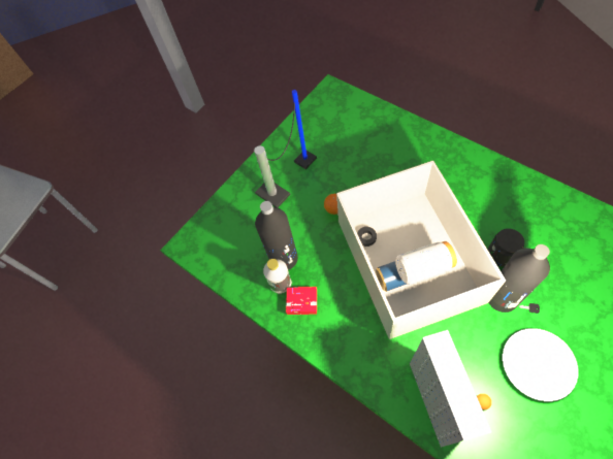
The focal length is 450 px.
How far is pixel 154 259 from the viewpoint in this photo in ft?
8.196

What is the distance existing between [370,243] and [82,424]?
5.583 feet

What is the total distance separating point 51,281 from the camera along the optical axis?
2497mm

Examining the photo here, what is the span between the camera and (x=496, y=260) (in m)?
1.284

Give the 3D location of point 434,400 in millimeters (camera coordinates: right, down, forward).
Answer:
(294, 391, 1019)

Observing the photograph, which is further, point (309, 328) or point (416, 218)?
point (416, 218)

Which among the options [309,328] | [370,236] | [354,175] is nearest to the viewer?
[309,328]

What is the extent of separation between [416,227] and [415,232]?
19 millimetres

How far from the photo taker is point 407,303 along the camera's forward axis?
4.197ft

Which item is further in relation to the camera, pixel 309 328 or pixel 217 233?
pixel 217 233

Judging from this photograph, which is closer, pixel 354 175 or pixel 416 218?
pixel 416 218

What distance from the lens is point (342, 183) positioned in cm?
150.0

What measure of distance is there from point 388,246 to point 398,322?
1.033ft

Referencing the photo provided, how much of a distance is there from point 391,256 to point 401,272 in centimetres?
14.9

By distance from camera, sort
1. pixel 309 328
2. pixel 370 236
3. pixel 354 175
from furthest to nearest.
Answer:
pixel 354 175, pixel 370 236, pixel 309 328

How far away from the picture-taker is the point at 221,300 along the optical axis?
2343 millimetres

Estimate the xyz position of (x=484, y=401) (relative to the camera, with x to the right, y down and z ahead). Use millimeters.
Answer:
(441, 427, 1105)

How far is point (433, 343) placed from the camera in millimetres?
955

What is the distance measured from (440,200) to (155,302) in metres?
1.654

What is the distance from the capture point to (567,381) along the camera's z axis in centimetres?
112.0

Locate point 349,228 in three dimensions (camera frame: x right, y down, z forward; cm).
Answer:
(12.2, -0.3, 127.0)

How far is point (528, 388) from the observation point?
1132 mm

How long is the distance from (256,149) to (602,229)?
1055mm
